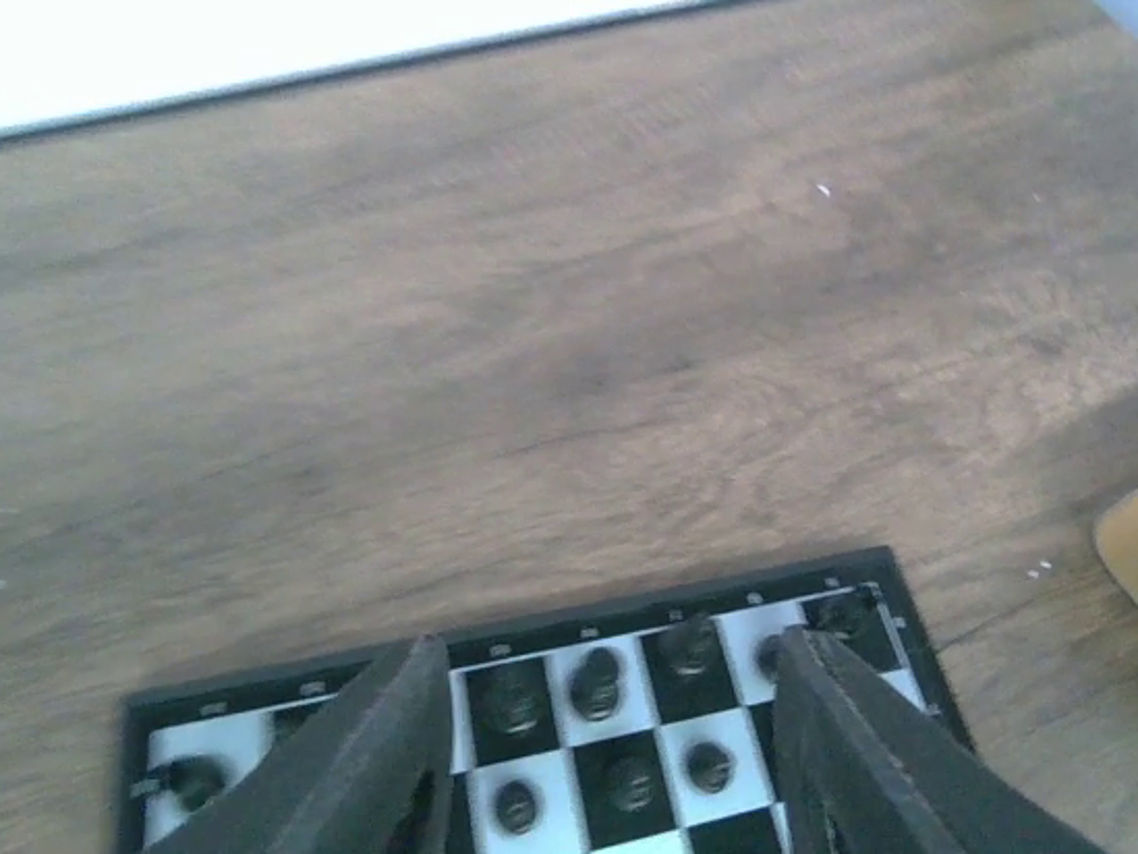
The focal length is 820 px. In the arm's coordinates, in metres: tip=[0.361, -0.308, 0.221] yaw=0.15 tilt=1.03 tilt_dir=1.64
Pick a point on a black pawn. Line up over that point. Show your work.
Black pawn: pixel (595, 693)
Going straight down, the gripper lands at: (547, 840)
Error right in the picture ≈ 0.015 m
Error up in the picture ≈ 0.044 m
Picture right, in the arm's axes = (cos(yaw), sin(yaw)) = (cos(0.15), sin(0.15)) = (0.989, 0.149)
Picture up, in the arm's axes = (-sin(yaw), cos(yaw)) = (-0.149, 0.989)
Move = error right × picture right + error up × picture up = 0.015 × (0.989, 0.149) + 0.044 × (-0.149, 0.989) = (0.008, 0.046) m
Goal = tip + move = (0.361, -0.308) + (0.008, 0.046) = (0.369, -0.262) m
Distance to move = √(0.008² + 0.046²) = 0.047 m
Lined up to begin with (within 0.02 m)? 0.047 ≥ 0.02, so no
